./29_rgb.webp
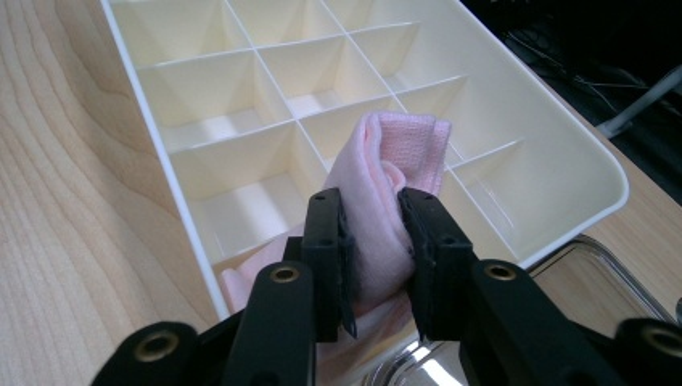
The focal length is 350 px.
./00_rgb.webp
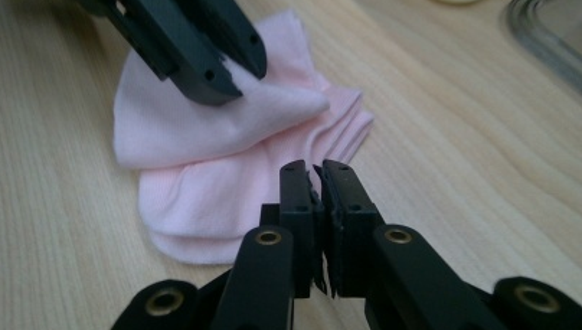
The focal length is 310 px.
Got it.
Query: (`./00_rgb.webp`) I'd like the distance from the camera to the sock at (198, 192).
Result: The camera is 0.102m from the sock at (198, 192).
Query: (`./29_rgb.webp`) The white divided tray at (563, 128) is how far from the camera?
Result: It's roughly 0.192m from the lens.
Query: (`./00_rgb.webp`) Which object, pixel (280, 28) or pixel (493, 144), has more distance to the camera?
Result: pixel (493, 144)
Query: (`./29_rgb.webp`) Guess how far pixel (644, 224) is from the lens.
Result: 0.265m.
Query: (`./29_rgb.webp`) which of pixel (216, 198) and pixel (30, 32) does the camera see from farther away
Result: Looks like pixel (30, 32).
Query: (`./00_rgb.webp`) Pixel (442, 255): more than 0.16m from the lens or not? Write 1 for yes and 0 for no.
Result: 0
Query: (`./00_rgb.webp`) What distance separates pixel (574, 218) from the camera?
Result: Maybe 0.126m.
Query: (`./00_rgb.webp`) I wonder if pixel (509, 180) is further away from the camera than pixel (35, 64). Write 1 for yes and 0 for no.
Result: 0
